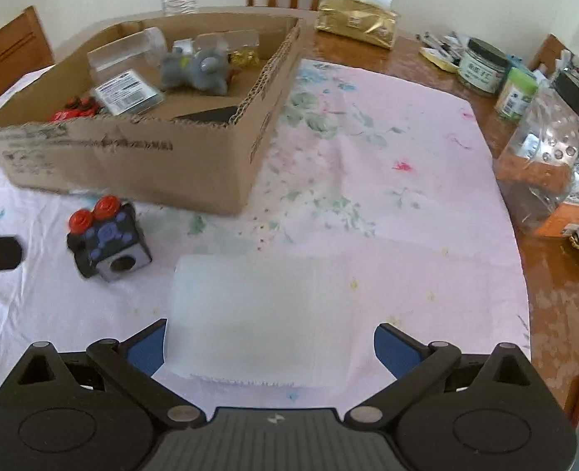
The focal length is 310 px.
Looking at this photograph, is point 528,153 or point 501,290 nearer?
point 501,290

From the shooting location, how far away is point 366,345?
0.17 meters

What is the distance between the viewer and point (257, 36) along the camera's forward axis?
0.28 metres

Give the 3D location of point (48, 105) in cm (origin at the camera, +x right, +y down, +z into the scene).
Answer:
(-25.3, -14.4, 23.3)

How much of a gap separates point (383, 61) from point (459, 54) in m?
0.19

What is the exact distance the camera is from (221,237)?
0.20 metres

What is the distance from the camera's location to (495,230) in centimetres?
22.2

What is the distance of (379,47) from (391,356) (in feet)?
1.61

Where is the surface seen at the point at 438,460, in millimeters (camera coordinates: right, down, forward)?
(26, 38, 38)

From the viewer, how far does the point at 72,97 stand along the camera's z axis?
0.872 ft

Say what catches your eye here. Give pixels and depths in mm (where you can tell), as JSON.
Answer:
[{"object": "large clear canister", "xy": [552, 150]}, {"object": "cardboard box", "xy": [128, 163], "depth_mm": 171}, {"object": "gold tissue pack", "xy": [357, 21], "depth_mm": 401}, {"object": "translucent white plastic container", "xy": [261, 321]}]

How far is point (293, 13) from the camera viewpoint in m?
0.50

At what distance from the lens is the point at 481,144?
291 mm

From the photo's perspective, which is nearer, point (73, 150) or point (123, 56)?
point (73, 150)

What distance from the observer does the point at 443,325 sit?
0.17m

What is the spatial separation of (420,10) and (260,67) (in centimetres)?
109.7

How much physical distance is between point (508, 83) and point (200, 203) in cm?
43.9

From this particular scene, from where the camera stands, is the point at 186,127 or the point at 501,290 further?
the point at 501,290
